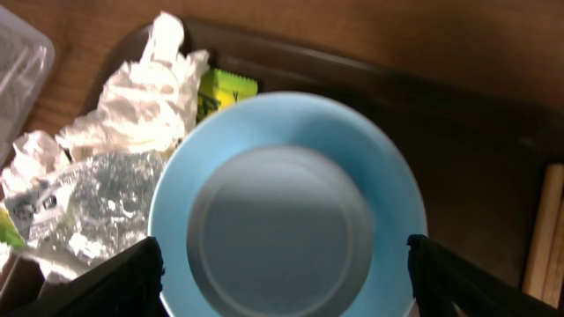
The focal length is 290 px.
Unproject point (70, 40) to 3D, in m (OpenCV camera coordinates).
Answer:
(-0.162, -0.090, 0.218)

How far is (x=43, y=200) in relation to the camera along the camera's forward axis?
0.122 m

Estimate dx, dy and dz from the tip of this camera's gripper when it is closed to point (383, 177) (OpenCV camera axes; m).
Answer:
(0.047, -0.026, 0.034)

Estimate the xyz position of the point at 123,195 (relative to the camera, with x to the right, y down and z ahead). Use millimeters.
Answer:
(-85, 21, 155)

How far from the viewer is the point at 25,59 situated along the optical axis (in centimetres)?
19.3

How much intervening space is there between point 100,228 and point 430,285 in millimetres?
157

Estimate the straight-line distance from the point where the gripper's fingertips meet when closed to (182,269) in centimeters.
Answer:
6.0

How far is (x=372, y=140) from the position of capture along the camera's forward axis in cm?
12.7

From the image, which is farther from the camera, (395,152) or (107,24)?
(107,24)

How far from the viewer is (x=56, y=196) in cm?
12.4

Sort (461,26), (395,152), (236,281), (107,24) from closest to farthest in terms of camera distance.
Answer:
1. (236,281)
2. (395,152)
3. (461,26)
4. (107,24)

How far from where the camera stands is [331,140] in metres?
0.140

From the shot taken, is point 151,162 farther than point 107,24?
No

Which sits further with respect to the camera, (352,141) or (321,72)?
(321,72)

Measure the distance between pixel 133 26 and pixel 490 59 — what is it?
245 mm

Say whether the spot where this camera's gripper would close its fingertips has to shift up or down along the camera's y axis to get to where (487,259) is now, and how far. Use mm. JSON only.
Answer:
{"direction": "down", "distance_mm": 20}

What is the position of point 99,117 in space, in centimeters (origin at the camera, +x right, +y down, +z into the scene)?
(-10.1, -2.2, 15.8)

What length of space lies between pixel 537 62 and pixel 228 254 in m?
0.208

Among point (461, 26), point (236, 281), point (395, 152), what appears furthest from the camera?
point (461, 26)

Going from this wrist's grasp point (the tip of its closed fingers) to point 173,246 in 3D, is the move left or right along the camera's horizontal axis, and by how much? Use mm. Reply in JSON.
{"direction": "left", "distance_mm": 49}

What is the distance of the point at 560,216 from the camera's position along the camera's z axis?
0.472 feet

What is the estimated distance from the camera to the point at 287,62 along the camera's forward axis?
18.8cm

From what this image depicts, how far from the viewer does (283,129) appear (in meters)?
0.145

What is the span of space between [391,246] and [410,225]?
0.015m

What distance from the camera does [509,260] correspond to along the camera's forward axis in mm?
151

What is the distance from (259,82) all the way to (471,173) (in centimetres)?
13.9

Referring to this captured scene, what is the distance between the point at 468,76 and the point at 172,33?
18.8 centimetres
